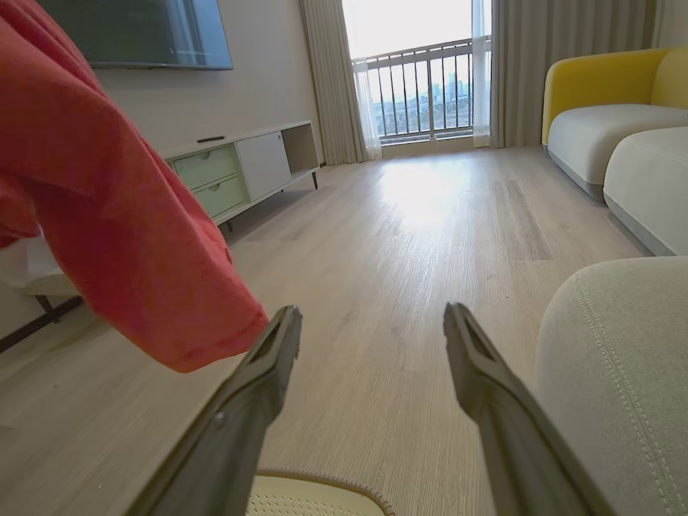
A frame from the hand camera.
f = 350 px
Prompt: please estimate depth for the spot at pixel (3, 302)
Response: The spot at pixel (3, 302) sits 1.260 m from the camera.

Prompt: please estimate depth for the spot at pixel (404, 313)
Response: The spot at pixel (404, 313) sits 1.033 m from the camera.

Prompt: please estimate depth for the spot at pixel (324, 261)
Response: The spot at pixel (324, 261) sits 1.474 m from the camera.

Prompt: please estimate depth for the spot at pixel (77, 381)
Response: The spot at pixel (77, 381) sits 1.031 m from the camera.

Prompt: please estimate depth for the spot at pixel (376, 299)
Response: The spot at pixel (376, 299) sits 1.130 m from the camera.

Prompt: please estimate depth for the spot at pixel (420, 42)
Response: The spot at pixel (420, 42) sits 3.152 m from the camera.

